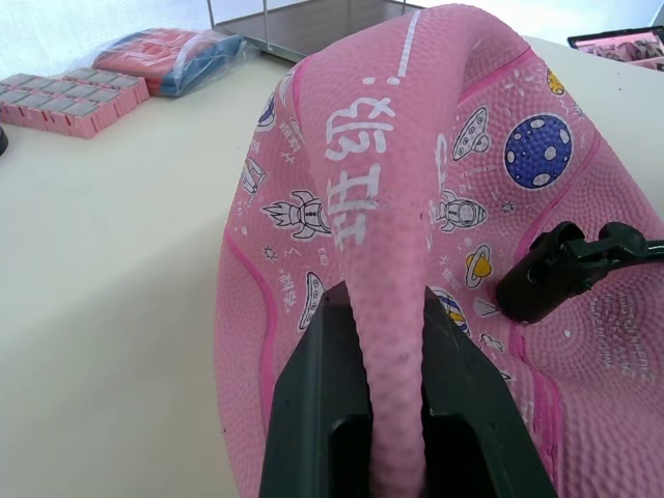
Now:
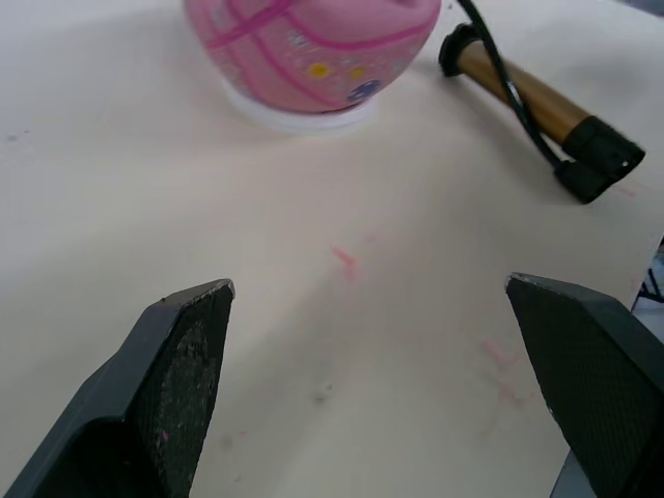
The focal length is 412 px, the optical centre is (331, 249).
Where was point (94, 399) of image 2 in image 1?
on the gripper
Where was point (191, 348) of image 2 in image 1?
on the gripper
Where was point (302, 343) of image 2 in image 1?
out of view
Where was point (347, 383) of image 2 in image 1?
out of view
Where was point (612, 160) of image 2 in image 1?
out of view
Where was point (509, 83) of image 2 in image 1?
out of view
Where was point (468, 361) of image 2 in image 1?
out of view
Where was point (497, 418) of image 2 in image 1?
out of view
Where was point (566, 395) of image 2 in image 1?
on the gripper
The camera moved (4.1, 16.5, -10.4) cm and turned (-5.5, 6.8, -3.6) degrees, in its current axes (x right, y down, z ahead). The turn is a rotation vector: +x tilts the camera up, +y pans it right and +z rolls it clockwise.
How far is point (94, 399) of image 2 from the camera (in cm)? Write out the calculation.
In image 1: it moves with the camera, so can't triangulate
Depth by eye ~ 5.6 cm
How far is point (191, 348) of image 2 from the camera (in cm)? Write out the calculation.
In image 1: it moves with the camera, so can't triangulate
Depth by eye ~ 7.4 cm
